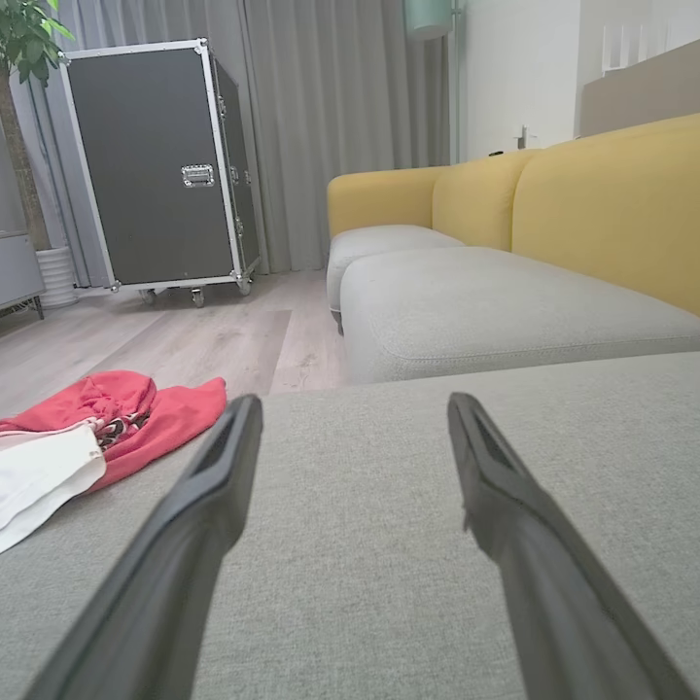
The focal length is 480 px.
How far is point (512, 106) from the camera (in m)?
2.352
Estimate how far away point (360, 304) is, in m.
1.106
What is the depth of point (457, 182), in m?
2.289
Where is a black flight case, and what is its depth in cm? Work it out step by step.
Location: (157, 165)
Opposite edges: (144, 44), (185, 288)
Span in the image = sqrt((185 - 144)**2 + (288 - 44)**2) = 247 px
Actual span ~ 119.6 cm
Depth = focal length * actual span / span in the image = 480 * 119.6 / 247 = 232.4 cm
